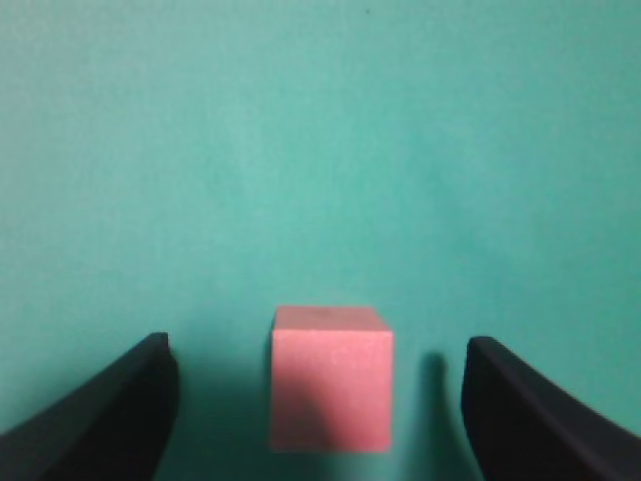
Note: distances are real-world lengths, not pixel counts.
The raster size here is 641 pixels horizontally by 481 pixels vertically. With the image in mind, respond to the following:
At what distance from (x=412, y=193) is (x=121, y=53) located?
0.312 feet

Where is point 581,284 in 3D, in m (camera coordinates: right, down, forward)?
(0.080, 0.019, 0.154)

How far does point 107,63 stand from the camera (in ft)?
0.474

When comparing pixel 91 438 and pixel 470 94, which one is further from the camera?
pixel 470 94

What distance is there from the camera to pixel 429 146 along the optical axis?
0.150 meters

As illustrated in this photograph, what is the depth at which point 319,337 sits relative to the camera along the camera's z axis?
120 millimetres

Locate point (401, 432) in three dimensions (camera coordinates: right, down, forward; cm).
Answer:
(2.4, 6.4, 15.2)

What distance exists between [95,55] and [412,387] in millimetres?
137

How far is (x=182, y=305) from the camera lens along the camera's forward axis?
14.7cm

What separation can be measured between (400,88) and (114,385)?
11.0 cm

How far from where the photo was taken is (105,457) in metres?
0.082

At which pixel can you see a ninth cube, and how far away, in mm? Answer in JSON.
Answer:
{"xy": [331, 378], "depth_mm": 121}

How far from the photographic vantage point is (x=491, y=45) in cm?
15.1

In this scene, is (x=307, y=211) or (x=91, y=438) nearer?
(x=91, y=438)

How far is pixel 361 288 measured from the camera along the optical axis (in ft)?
0.491

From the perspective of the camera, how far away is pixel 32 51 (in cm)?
14.3

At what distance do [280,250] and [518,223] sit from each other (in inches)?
2.89

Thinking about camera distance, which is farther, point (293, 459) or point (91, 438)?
point (293, 459)
